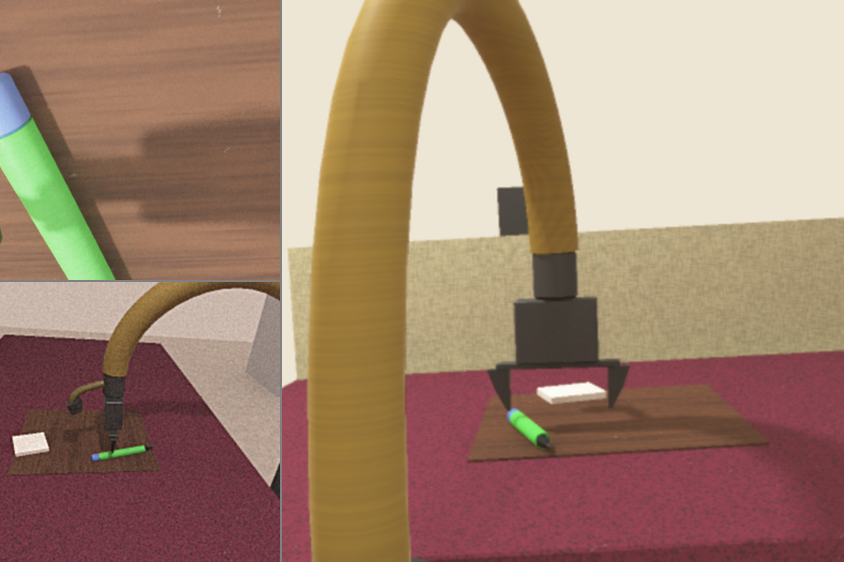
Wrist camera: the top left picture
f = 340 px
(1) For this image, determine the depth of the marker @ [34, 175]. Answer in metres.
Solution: 0.100 metres
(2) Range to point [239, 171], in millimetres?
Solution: 118 millimetres
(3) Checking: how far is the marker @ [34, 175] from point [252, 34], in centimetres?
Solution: 7.5 centimetres
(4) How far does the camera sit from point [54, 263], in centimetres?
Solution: 13.8 centimetres
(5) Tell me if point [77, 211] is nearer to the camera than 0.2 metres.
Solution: yes
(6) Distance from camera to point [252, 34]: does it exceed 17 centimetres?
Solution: no
